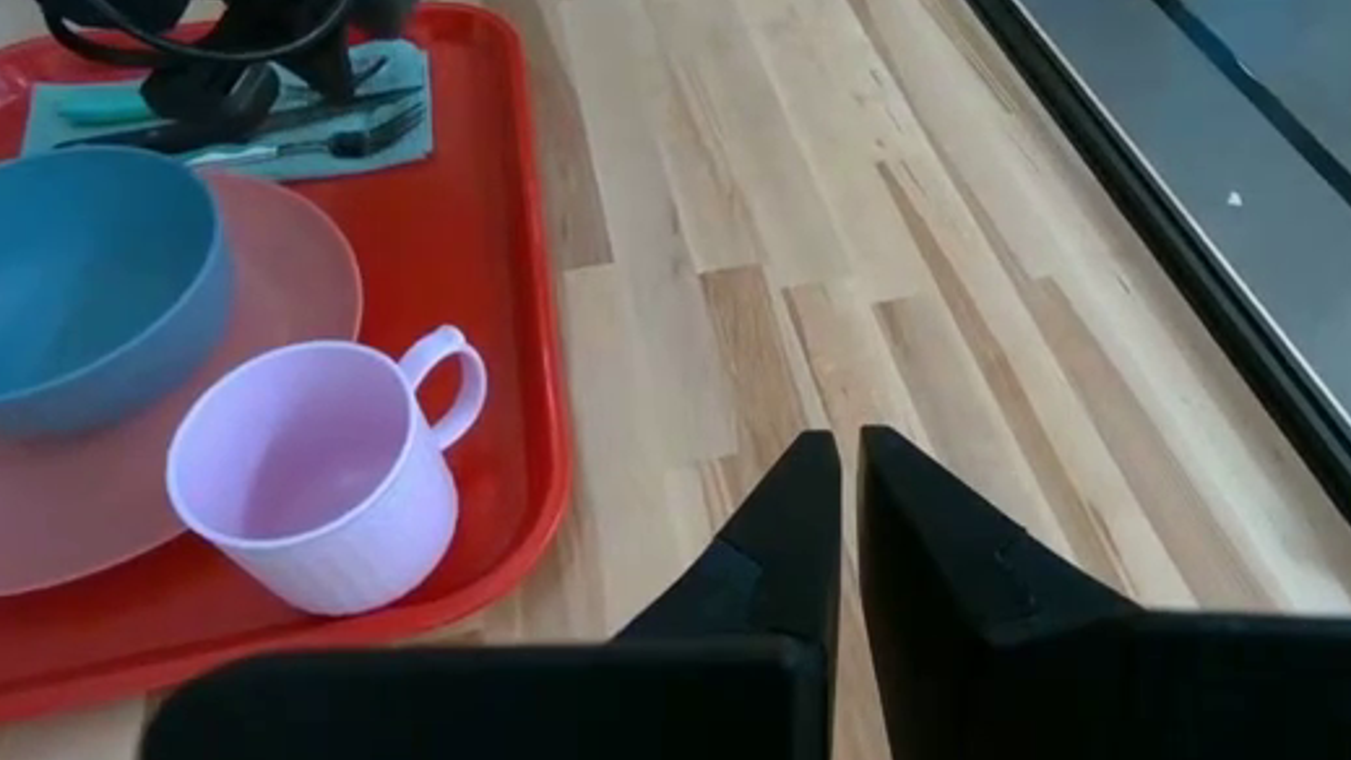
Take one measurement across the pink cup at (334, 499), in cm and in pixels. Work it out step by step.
Actual span ~ 10.8 cm
Edge pixels: (316, 341), (348, 613)
Span in the image = sqrt((348 - 316)**2 + (613 - 341)**2) = 274 px
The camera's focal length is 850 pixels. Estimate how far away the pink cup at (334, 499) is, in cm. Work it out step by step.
Depth = focal length * actual span / span in the image = 850 * 10.8 / 274 = 33.5 cm
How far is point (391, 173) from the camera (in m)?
0.520
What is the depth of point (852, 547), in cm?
9.0
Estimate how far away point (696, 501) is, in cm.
40.0
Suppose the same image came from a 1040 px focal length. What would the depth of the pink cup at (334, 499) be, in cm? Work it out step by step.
Depth = focal length * actual span / span in the image = 1040 * 10.8 / 274 = 41.0 cm
